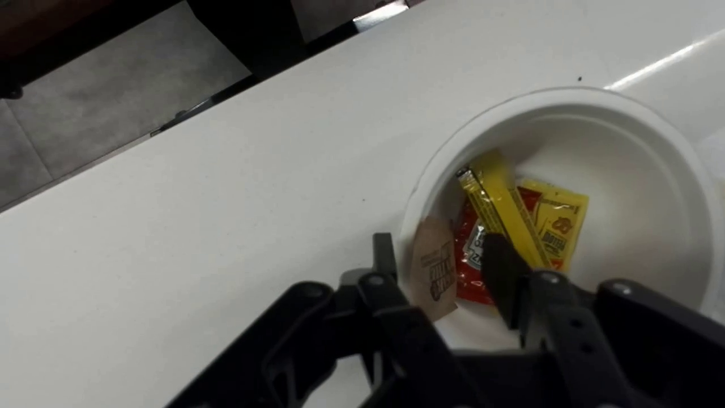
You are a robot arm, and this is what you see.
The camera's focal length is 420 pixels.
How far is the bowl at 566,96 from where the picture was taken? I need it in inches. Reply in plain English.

The distance from the camera to the bowl at 566,96 is 7 inches.

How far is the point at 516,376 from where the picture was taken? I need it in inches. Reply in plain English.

The distance from the camera to the point at 516,376 is 4 inches.

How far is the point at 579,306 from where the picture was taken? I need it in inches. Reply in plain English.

The distance from the camera to the point at 579,306 is 4 inches.

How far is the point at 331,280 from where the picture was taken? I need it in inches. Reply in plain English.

The distance from the camera to the point at 331,280 is 9 inches.

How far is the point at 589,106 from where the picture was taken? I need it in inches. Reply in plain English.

The distance from the camera to the point at 589,106 is 7 inches.

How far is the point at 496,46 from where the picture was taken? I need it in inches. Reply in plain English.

The distance from the camera to the point at 496,46 is 9 inches.

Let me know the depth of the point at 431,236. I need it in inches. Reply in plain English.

From the lens, the point at 431,236 is about 8 inches away.

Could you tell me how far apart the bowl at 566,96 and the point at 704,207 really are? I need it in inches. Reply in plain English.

Straight-line distance, the bowl at 566,96 to the point at 704,207: 3 inches.

